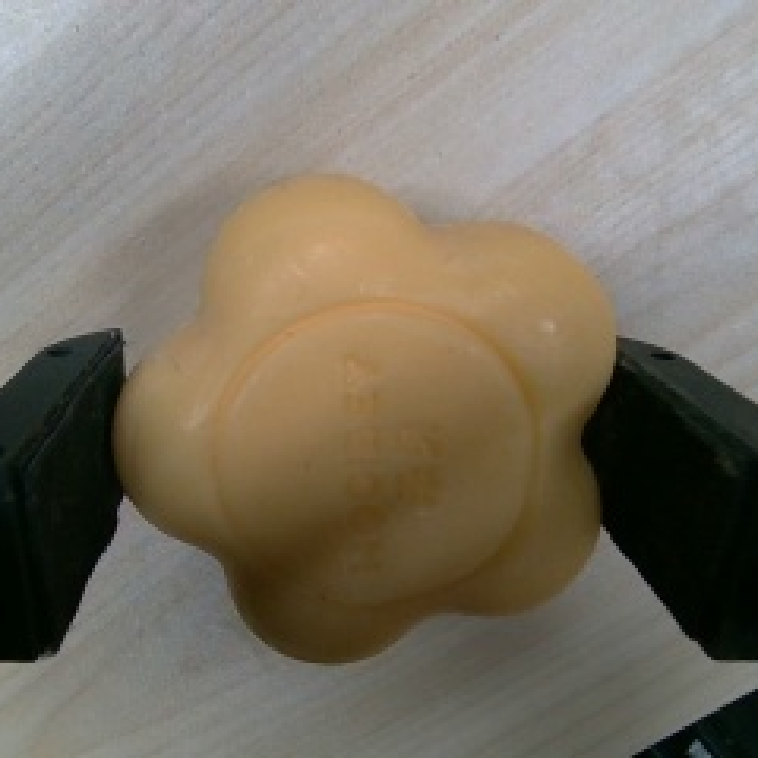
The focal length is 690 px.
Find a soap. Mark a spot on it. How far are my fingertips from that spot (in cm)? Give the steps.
Where the fingertips would meet: pixel (371, 391), depth ≈ 11.2 cm
Soap: pixel (348, 418), depth ≈ 7.3 cm
Ahead = object depth - fingertip depth = 7.3 - 11.2 = -3.9 cm
Right of the fingertips ≈ -0.6 cm
Down from the fingertips ≈ 0.2 cm
Total distance = √(ahead² + right² + down²) = √((-3.9)² + (-0.6)² + 0.2²) = 4.0 cm
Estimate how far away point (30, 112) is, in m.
0.103
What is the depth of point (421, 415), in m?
0.073
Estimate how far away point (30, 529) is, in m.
0.069
